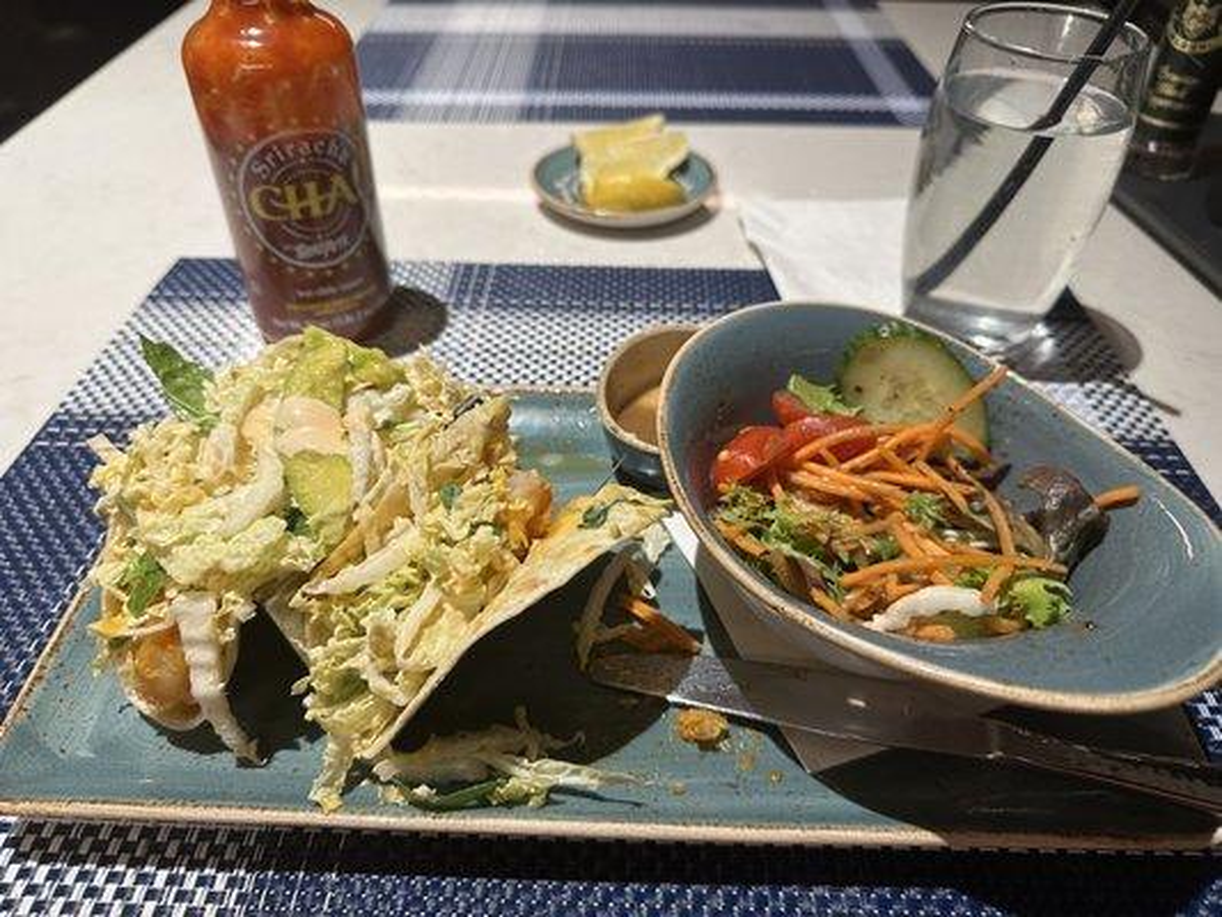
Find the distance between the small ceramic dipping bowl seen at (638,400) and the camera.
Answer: The small ceramic dipping bowl seen at (638,400) sits about 44.5 centimetres away.
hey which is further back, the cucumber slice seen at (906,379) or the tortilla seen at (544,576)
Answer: It would be the cucumber slice.
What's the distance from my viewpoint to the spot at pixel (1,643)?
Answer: Looks like 37.6 centimetres.
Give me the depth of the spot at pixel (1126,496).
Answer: Roughly 35.7 centimetres.
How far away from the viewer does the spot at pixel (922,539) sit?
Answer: It's 36.4 centimetres away.
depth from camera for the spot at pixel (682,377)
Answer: 37.3 centimetres.
